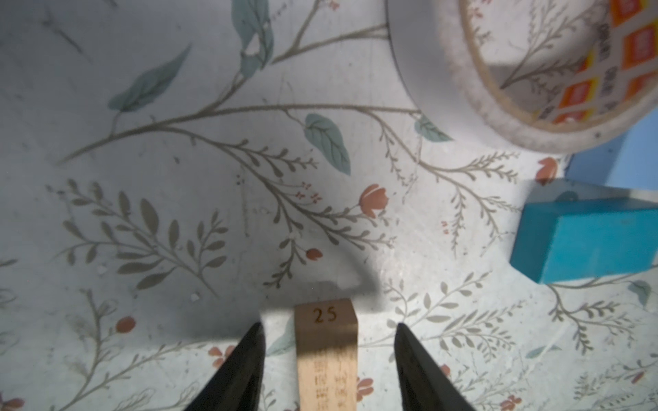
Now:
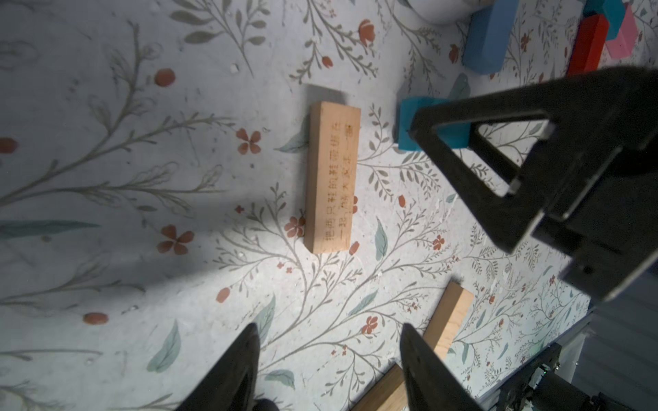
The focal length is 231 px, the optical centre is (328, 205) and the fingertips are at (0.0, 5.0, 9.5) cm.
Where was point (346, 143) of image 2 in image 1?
[338, 364]
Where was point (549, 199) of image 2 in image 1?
out of view
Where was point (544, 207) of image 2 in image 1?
out of view
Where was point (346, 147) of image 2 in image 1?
[338, 368]
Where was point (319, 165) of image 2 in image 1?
[302, 392]
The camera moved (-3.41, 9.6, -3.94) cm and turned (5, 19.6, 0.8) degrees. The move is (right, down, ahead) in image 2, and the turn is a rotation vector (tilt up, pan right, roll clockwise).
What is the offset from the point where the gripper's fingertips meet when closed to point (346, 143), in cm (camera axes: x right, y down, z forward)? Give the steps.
Match in image 1: (338, 364)
Lens distortion: small
With the camera's turn undone = (338, 364) rotated by (-5, -19.6, -0.8) degrees = (257, 405)
Parallax in y = 405 − 143 = 262 px
Pixels from centre = 405 − 205 = 200 px
Depth = (focal length × move down − pixels from centre × move ahead) ÷ parallax = (231 × 9.6 − 200 × (-3.94)) ÷ 262 = (2217.6 − (-788)) ÷ 262 = 3005.6 ÷ 262 = 11.5 cm
Right of the camera ≈ 0.9 cm
Down from the camera ≈ -2.9 cm
From the fingertips = (right, down, depth) − fingertips = (0.9, -2.9, 11.5) − (0.0, 5.0, 9.5) = (0.9, -7.9, 2.0) cm
Is that point where the fingertips would close? no
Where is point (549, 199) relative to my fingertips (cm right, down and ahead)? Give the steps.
Match in image 1: out of view, so can't triangulate
Estimated depth ≈ 7.6 cm
Right of the camera = (x − centre x) × depth ÷ focal length = (549 − 328) × 7.6 ÷ 231 = 7.3 cm
Down from the camera = (y − centre y) × depth ÷ focal length = (199 − 205) × 7.6 ÷ 231 = -0.2 cm
From the fingertips = (right, down, depth) − fingertips = (7.3, -0.2, 7.6) − (0.0, 5.0, 9.5) = (7.3, -5.2, -1.9) cm
Is that point where the fingertips would close? no
